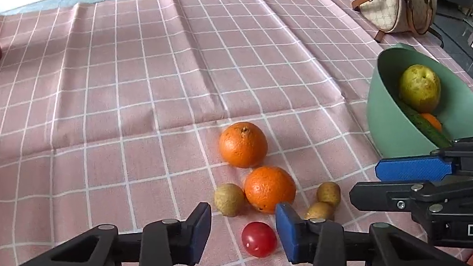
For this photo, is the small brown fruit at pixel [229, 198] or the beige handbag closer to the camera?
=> the small brown fruit
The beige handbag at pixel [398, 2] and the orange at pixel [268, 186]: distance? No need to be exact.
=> 49 centimetres
